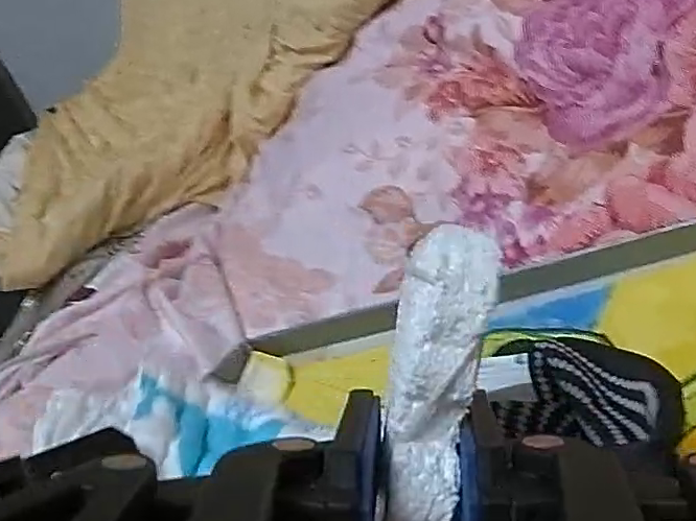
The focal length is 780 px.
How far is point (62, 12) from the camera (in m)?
1.281
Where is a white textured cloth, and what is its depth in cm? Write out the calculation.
Location: (442, 322)
Edge pixels: (387, 379), (471, 396)
Apparent span = sqrt((471 - 387)^2 + (396 - 379)^2) = 86 px
Real span ≈ 1.4 cm
Depth = focal length * real span / apparent span = 780 * 1.4 / 86 = 12.7 cm
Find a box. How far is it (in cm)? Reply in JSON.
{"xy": [615, 256], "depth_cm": 35.4}
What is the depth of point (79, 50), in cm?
131.2
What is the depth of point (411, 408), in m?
0.119
